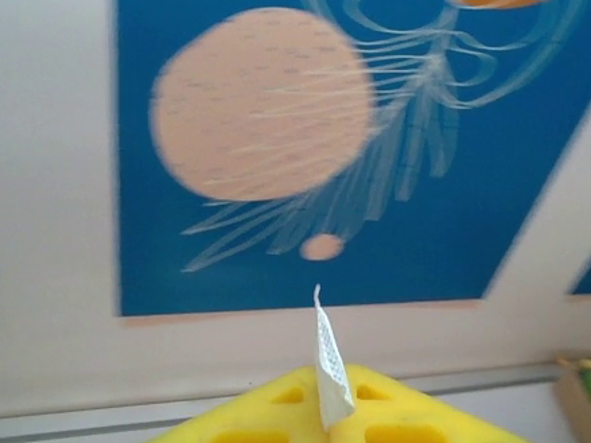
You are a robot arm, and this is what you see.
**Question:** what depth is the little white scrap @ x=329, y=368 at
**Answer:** 7.4 cm

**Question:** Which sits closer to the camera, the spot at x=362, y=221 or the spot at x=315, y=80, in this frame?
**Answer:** the spot at x=315, y=80

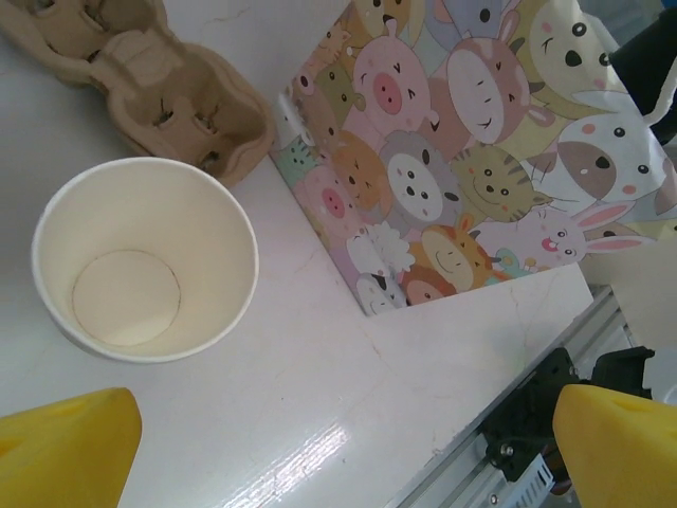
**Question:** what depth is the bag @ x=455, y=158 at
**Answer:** 24.2 cm

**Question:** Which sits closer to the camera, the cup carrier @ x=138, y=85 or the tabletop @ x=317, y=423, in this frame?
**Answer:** the cup carrier

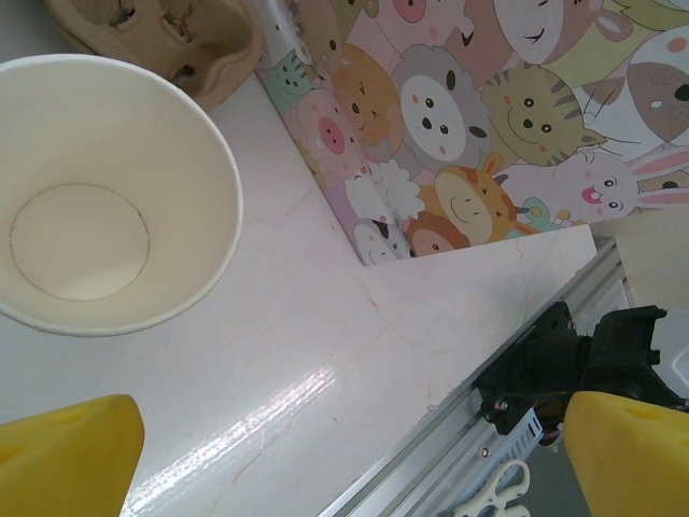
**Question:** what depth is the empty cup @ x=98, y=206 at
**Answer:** 22.1 cm

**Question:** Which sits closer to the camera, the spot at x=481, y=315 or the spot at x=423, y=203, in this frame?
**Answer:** the spot at x=423, y=203

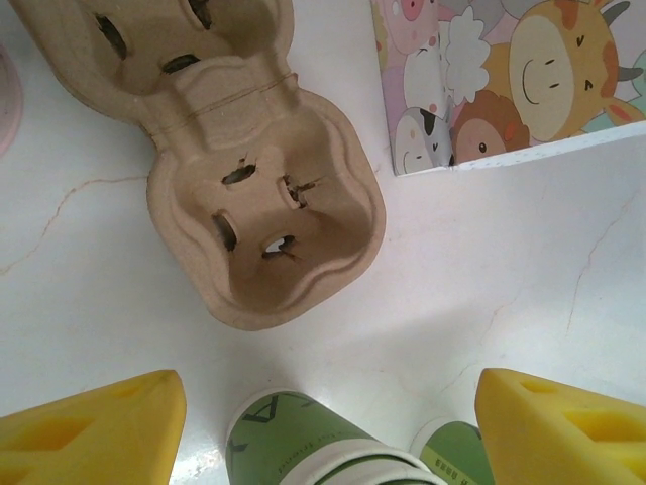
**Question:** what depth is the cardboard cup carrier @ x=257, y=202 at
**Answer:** 22.4 cm

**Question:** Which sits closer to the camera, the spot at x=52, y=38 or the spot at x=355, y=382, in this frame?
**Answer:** the spot at x=52, y=38

